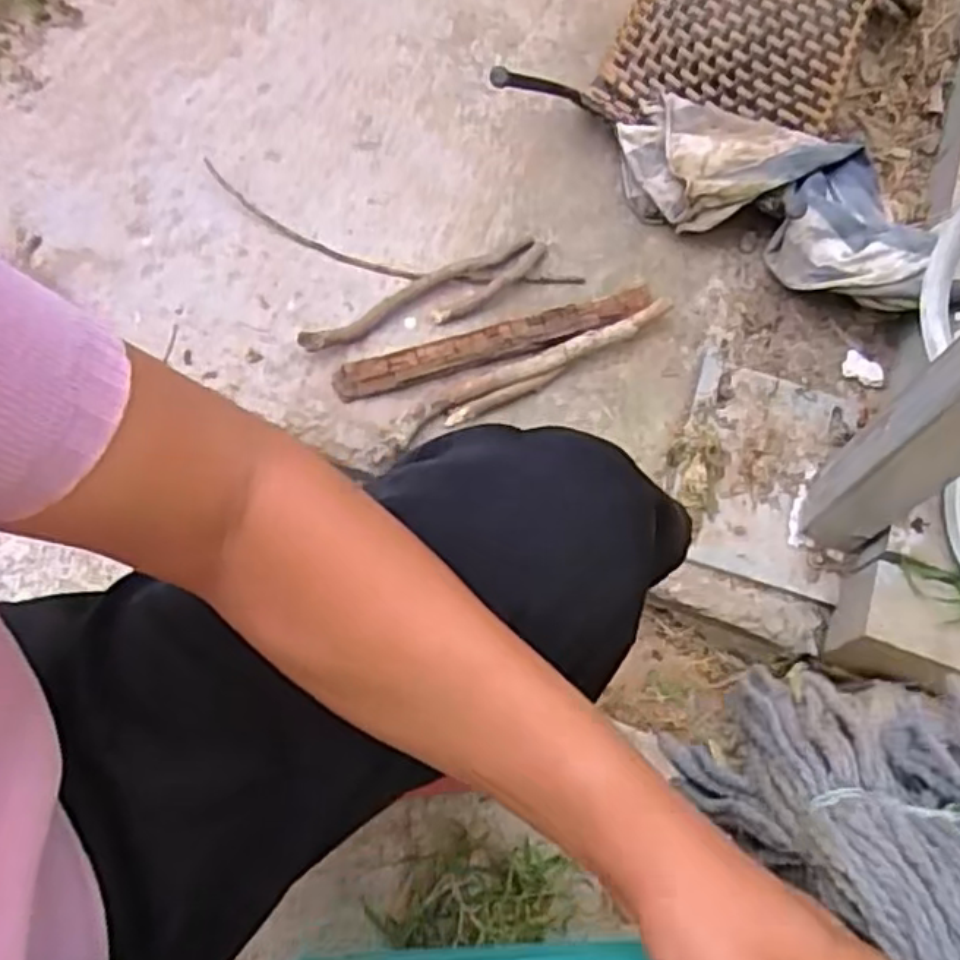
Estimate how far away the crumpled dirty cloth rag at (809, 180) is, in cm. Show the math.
Edge pixels: (620, 160), (932, 246)
True span ≈ 37.0 cm
Apparent span = √((932 - 620)² + (246 - 160)²) = 324 px
Focal length ≈ 870 px
Depth = focal length × true span / apparent span = 870 × 37.0 / 324 = 99.4 cm
